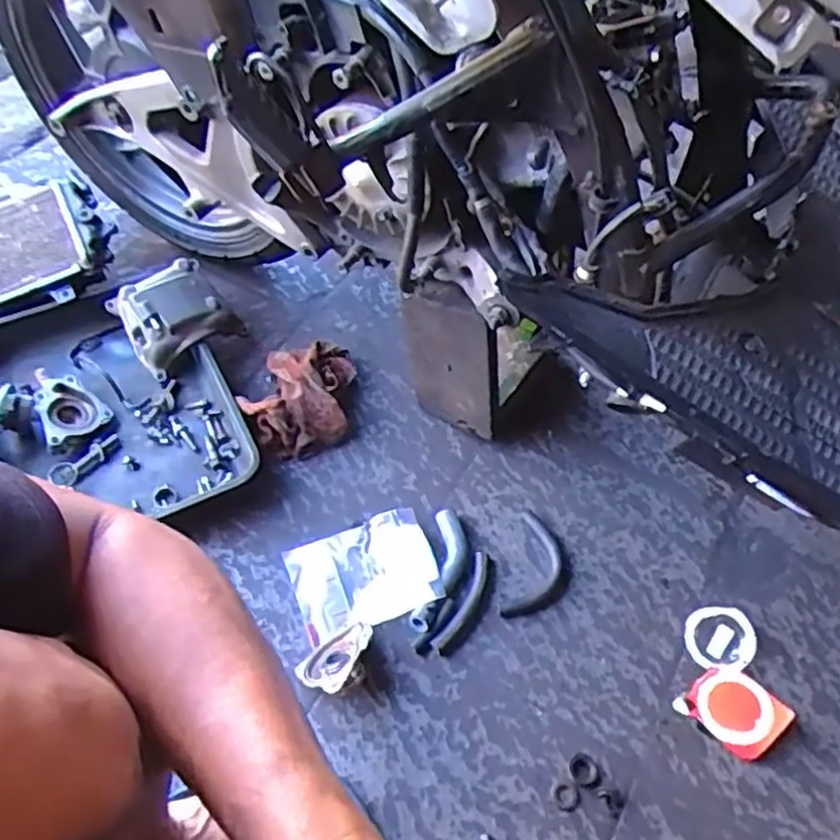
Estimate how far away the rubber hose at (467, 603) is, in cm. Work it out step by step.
Edges: (488, 555), (438, 655)
Physical size ≈ 11.9 cm
Size in pixels = √((488 − 438)² + (655 − 555)²) = 112 px
Focal length ≈ 740 px
Depth = focal length × physical size / size in pixels = 740 × 11.9 / 112 = 78.6 cm
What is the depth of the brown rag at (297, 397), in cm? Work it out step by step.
Edges: (235, 399), (339, 399)
Physical size ≈ 12.8 cm
Size in pixels = 339 − 235 = 104 px
Depth = focal length × physical size / size in pixels = 740 × 12.8 / 104 = 91.1 cm
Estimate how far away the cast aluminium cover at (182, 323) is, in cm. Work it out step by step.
Edges: (131, 345), (215, 290)
Physical size ≈ 12.9 cm
Size in pixels = √((215 − 131)² + (345 − 290)²) = 100 px
Depth = focal length × physical size / size in pixels = 740 × 12.9 / 100 = 95.5 cm
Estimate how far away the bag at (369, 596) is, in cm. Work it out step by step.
Edges: (410, 510), (305, 685)
Physical size ≈ 21.5 cm
Size in pixels = √((410 − 305)² + (685 − 510)²) = 204 px
Depth = focal length × physical size / size in pixels = 740 × 21.5 / 204 = 78.0 cm
